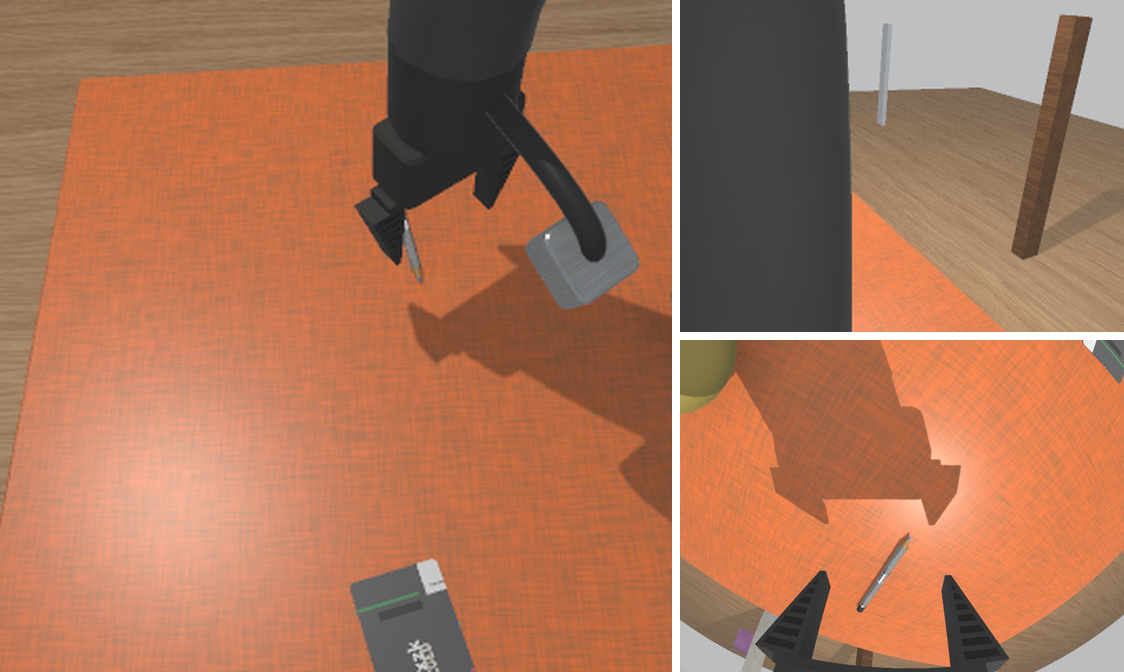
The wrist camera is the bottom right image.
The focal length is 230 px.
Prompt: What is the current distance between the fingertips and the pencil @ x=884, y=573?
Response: Approximately 5.3 centimetres.

